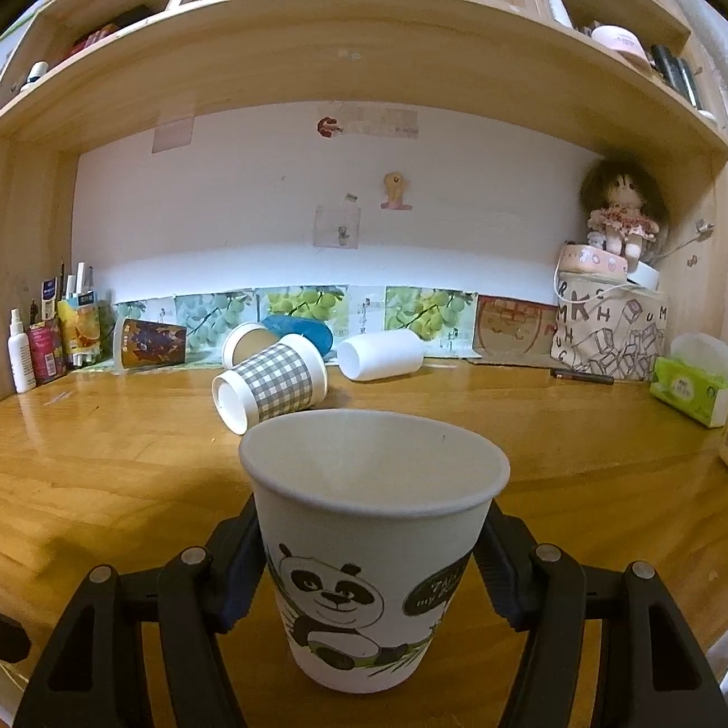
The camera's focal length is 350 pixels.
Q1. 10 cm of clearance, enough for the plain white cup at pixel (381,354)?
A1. Yes

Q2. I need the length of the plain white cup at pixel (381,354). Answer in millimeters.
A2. 110 mm

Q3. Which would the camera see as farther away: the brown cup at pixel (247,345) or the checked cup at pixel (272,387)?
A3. The brown cup

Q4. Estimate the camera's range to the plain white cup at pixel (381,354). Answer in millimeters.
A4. 399 mm

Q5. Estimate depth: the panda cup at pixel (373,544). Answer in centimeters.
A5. 6.3 cm

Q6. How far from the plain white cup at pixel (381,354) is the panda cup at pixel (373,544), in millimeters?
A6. 344 mm

